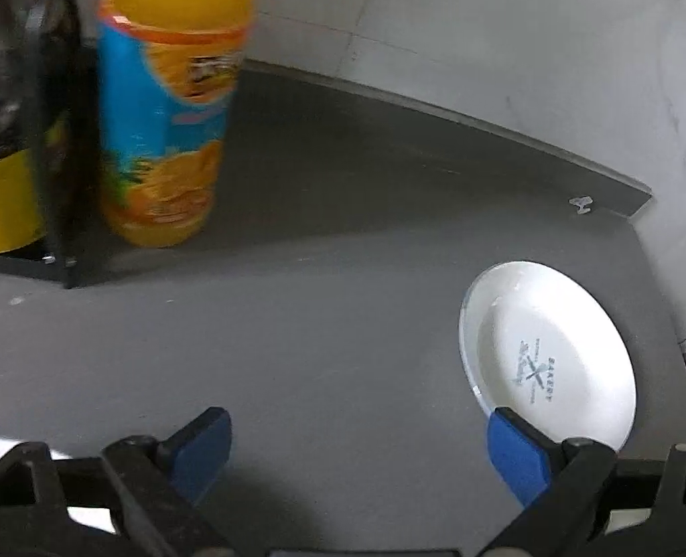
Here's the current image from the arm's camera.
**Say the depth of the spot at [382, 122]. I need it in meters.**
0.462

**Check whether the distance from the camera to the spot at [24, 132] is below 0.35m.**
Yes

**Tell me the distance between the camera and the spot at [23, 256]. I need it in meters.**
0.279

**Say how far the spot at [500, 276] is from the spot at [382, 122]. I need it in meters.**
0.186

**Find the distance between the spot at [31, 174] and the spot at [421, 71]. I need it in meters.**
0.345

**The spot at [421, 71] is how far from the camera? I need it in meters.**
0.434

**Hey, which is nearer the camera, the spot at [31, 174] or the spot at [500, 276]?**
spot at [31, 174]

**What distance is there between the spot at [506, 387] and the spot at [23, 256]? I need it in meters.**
0.354

